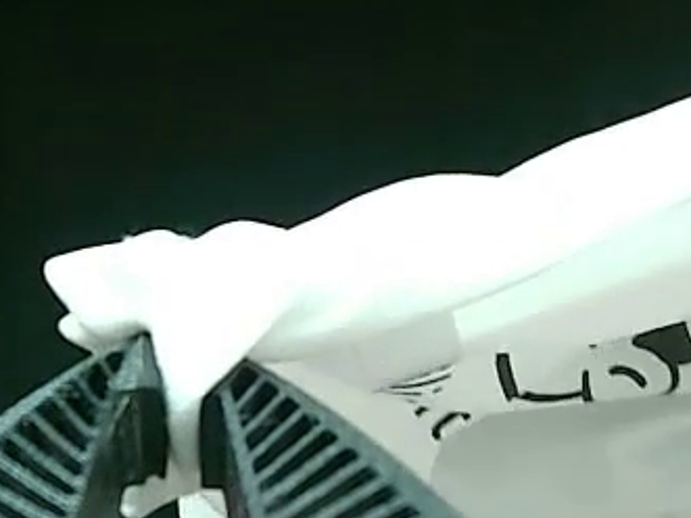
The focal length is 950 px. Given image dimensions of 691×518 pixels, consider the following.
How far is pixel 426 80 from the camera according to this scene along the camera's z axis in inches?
13.34

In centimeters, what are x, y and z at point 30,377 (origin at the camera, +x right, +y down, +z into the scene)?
(-10.6, 4.0, 31.3)

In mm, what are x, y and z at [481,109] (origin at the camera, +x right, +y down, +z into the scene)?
(47, -52, 333)

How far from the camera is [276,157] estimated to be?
1.098 ft

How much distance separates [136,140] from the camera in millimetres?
342

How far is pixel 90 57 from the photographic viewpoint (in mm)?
357

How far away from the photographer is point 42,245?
33.0 centimetres

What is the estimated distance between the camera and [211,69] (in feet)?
1.15

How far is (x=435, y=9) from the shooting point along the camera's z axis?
349 mm

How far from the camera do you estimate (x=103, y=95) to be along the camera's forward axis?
35.0 centimetres

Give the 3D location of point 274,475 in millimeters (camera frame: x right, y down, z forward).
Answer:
(-8, 23, 101)

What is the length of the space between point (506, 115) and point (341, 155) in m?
0.06

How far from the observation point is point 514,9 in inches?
13.60
